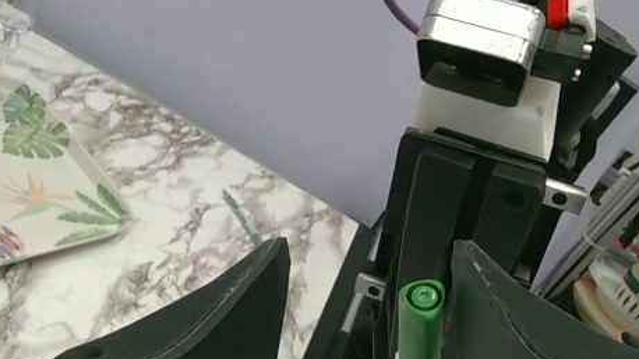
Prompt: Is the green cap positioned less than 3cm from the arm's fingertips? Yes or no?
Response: yes

